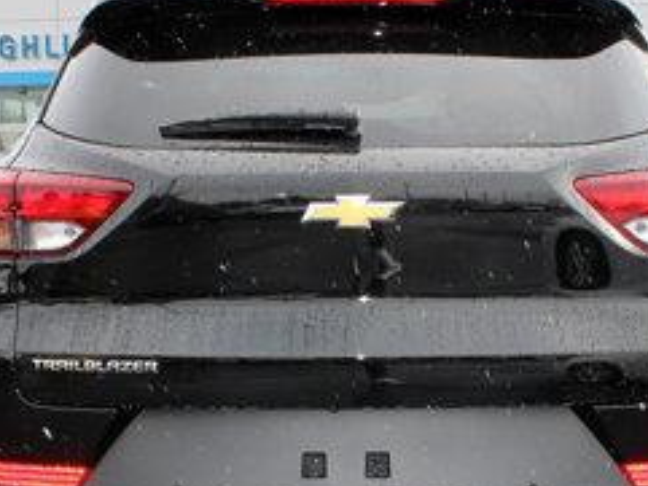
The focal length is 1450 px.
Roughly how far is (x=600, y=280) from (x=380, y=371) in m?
0.50

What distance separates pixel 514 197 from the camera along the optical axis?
2.98 metres

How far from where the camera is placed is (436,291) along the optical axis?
2957 millimetres

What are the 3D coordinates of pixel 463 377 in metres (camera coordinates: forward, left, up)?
(2.90, -0.28, -0.27)

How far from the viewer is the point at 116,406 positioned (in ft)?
9.77

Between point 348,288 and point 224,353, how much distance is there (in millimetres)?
284

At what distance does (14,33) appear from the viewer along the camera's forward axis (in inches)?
1588

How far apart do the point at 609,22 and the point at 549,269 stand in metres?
0.73

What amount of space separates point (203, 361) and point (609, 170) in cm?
94

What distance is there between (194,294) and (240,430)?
0.30 m

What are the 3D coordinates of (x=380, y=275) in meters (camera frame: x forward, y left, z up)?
(2.96, -0.12, -0.07)

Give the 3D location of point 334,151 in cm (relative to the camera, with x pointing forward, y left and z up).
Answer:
(308, -2, 19)

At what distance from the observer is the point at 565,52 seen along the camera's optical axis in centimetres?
331

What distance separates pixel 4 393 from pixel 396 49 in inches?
45.1

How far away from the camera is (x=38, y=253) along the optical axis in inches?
121

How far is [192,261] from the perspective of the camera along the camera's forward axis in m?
3.00

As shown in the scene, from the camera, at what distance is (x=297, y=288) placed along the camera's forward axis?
298 cm

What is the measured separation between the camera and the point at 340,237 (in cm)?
297
